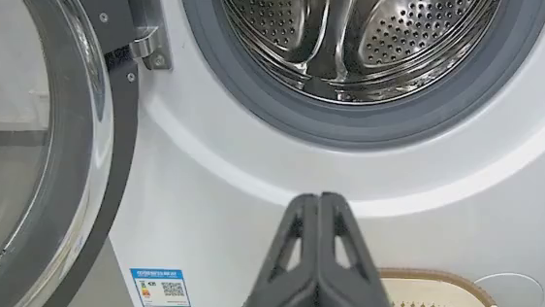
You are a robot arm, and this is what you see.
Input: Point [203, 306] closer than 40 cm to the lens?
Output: No
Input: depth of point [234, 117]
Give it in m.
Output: 0.512 m
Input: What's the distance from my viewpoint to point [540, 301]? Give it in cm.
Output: 57.5 cm
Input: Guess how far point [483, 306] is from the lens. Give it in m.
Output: 0.517 m
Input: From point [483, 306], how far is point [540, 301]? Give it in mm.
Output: 124 mm
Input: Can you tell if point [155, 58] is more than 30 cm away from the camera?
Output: Yes
